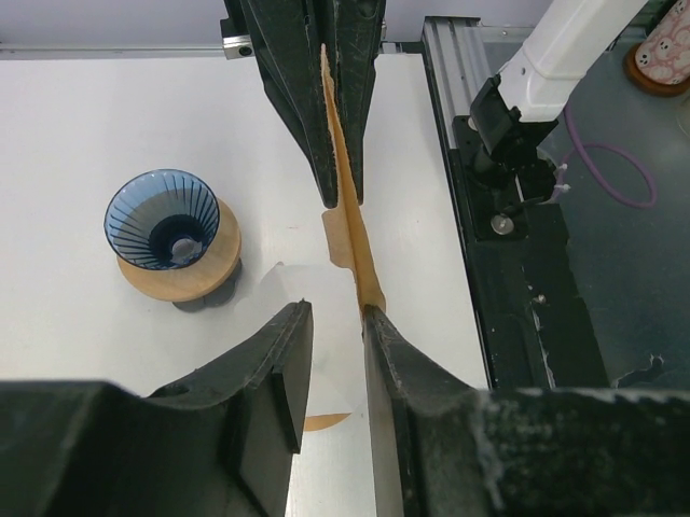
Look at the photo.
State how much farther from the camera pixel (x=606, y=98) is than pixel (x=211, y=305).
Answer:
162 millimetres.
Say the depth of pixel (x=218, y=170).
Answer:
558 millimetres.
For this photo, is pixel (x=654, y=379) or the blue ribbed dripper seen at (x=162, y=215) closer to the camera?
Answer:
The blue ribbed dripper seen at (x=162, y=215).
